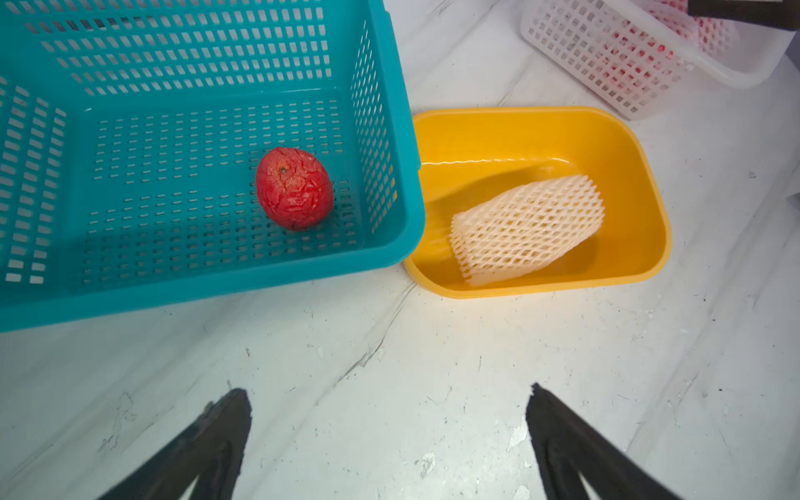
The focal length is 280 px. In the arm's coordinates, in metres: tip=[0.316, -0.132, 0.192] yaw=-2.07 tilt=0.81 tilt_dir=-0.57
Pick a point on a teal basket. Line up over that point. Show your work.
Teal basket: at (154, 94)
Where the gripper would land: (378, 371)
Gap right in the picture: about -0.245 m
Gap up in the picture: about 0.259 m
Picture right, in the arm's axes = (cos(yaw), sin(yaw)) = (cos(-2.07), sin(-2.07)) = (-0.479, -0.878)
Picture up, in the arm's axes = (-sin(yaw), cos(yaw)) = (0.878, -0.479)
Move = gap right * picture right + gap up * picture up = -0.245 * (-0.479, -0.878) + 0.259 * (0.878, -0.479) = (0.345, 0.091) m
Goal = tip + move = (0.316, -0.132) + (0.345, 0.091) = (0.661, -0.041) m
Length of the move = sqrt(0.345^2 + 0.091^2) = 0.357 m
Lined up before moving (within 0.02 m)? 0.357 >= 0.02, so no
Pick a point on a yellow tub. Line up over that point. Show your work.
Yellow tub: at (487, 151)
Where the gripper would land: (378, 371)
Gap right in the picture: about 0.116 m
Gap up in the picture: about 0.213 m
Picture right, in the arm's axes = (cos(yaw), sin(yaw)) = (cos(-2.07), sin(-2.07)) = (-0.479, -0.878)
Picture up, in the arm's axes = (-sin(yaw), cos(yaw)) = (0.878, -0.479)
Move = gap right * picture right + gap up * picture up = 0.116 * (-0.479, -0.878) + 0.213 * (0.878, -0.479) = (0.131, -0.204) m
Goal = tip + move = (0.316, -0.132) + (0.131, -0.204) = (0.447, -0.336) m
Length of the move = sqrt(0.131^2 + (-0.204)^2) = 0.242 m
Lined up before moving (within 0.02 m)? 0.242 >= 0.02, so no
